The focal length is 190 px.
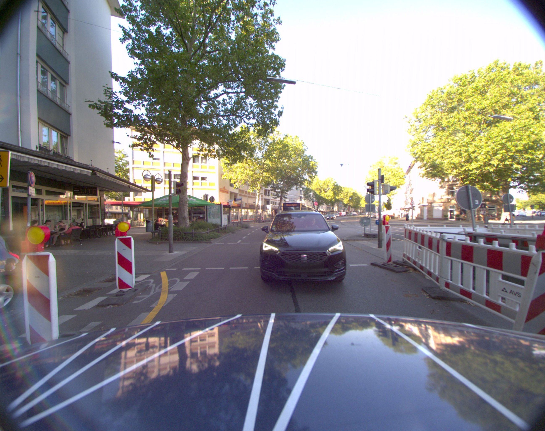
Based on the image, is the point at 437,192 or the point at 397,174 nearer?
the point at 437,192

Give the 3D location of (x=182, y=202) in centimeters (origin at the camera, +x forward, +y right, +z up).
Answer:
(1215, -581, 92)

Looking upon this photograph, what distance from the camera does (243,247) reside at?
9746mm

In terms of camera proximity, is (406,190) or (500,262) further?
(406,190)

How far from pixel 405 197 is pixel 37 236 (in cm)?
9347

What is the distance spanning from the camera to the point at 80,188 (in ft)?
39.1

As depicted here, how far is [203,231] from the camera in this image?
39.4ft

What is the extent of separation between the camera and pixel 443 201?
3980 centimetres

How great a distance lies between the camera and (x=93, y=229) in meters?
12.2

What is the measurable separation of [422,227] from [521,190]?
26952 mm

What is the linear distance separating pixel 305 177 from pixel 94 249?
4008cm

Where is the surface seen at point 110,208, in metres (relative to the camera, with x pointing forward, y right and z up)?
(24.80, -21.11, 1.14)

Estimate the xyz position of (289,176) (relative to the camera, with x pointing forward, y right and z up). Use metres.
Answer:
(44.77, 3.68, 9.66)

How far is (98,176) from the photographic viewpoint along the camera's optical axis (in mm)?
9291

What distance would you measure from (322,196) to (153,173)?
5560 cm

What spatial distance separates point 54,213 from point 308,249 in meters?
55.4

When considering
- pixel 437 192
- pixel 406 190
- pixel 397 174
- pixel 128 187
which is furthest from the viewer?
pixel 406 190

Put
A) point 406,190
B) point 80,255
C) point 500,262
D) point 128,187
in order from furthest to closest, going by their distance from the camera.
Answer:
point 406,190
point 128,187
point 80,255
point 500,262

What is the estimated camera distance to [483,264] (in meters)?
2.64

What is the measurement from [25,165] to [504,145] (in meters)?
37.1

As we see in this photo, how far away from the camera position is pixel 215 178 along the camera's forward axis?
32.3m

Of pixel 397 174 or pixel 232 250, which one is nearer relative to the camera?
pixel 232 250

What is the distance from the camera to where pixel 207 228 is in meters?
12.3
